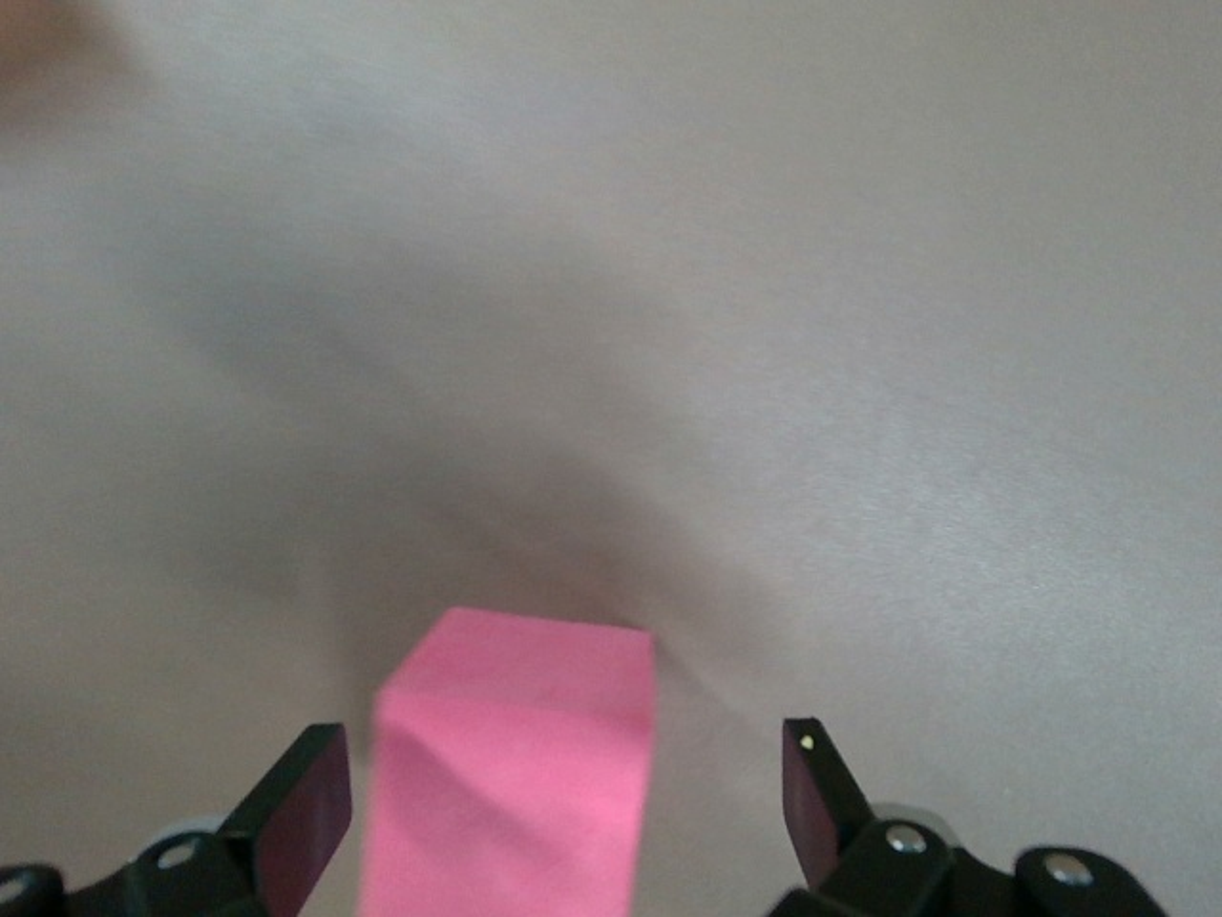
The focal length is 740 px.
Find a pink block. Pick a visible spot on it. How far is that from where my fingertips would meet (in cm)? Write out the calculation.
Where the fingertips would meet: pixel (566, 730), depth ≈ 16.4 cm
Pink block: pixel (516, 721), depth ≈ 14.9 cm
Forward = object depth - fingertip depth = 14.9 - 16.4 = -1.5 cm
Right of the fingertips ≈ -0.9 cm
Down from the fingertips ≈ -0.7 cm
Straight-line distance = √(forward² + right² + down²) = √((-1.5)² + (-0.9)² + (-0.7)²) = 1.9 cm
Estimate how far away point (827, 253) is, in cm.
19.7
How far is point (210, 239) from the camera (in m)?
0.21
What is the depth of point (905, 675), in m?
0.21
